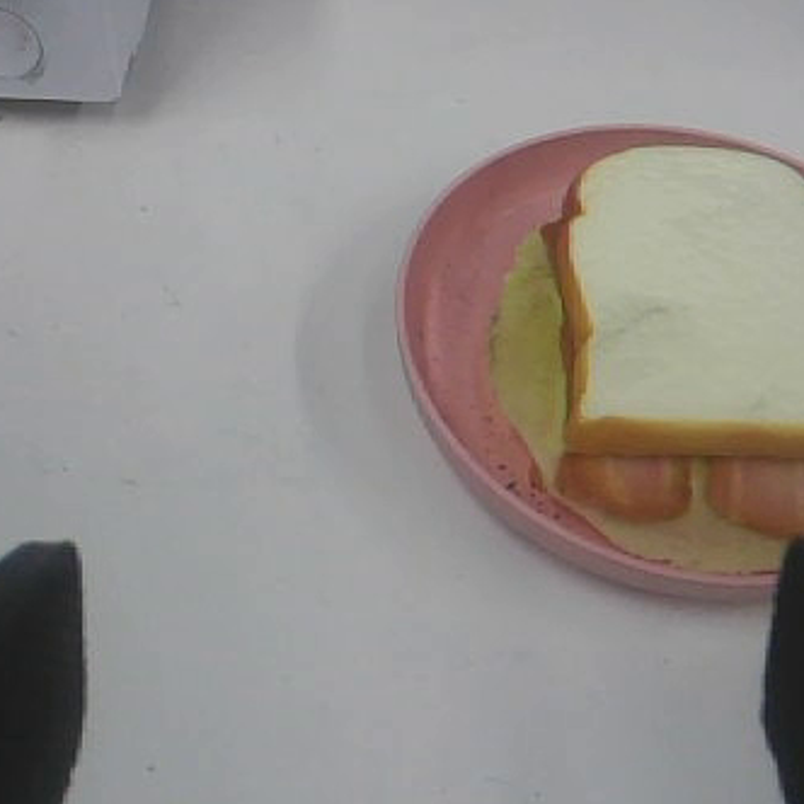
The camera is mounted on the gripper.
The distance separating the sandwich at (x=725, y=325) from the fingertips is 299 mm.
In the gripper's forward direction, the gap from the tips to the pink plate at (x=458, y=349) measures 307 mm.
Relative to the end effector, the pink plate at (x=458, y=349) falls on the right.
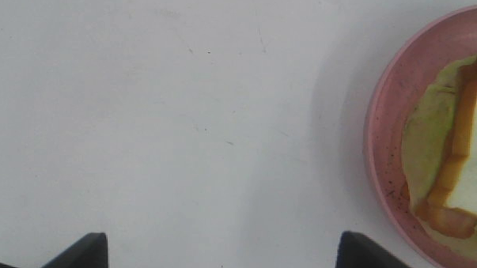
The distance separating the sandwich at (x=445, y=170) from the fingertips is 216 mm.
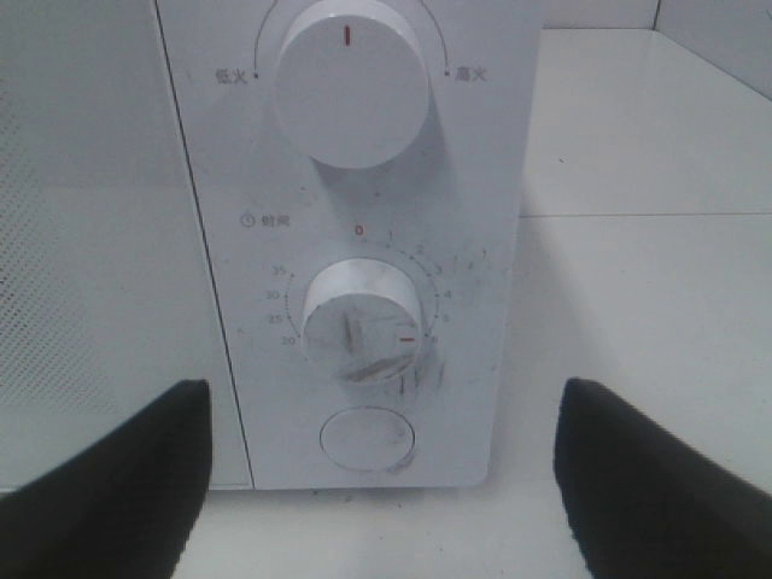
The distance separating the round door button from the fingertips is 112 mm.
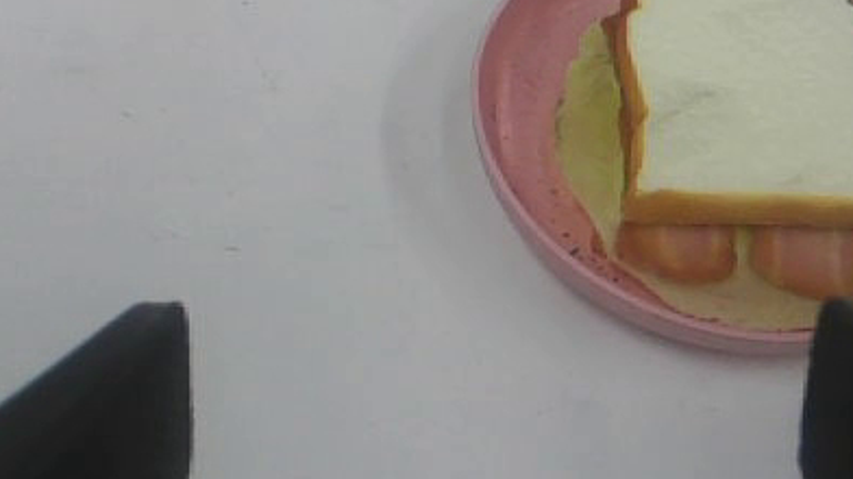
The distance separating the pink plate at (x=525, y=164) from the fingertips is 312 mm.
